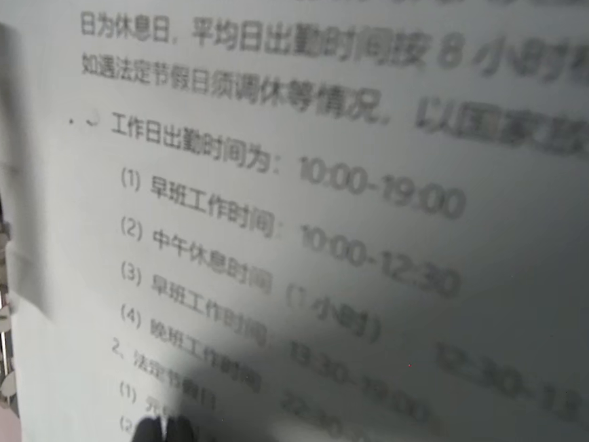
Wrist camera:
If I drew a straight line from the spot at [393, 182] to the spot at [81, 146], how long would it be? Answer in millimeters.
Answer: 56 millimeters
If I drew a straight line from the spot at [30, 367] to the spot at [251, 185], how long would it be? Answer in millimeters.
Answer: 89 millimeters
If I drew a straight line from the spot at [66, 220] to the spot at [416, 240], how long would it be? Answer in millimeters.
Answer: 67 millimeters
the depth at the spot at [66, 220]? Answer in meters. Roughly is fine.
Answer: 0.09 meters
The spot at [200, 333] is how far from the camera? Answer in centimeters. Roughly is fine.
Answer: 9 centimeters
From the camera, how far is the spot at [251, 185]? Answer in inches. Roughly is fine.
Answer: 3 inches
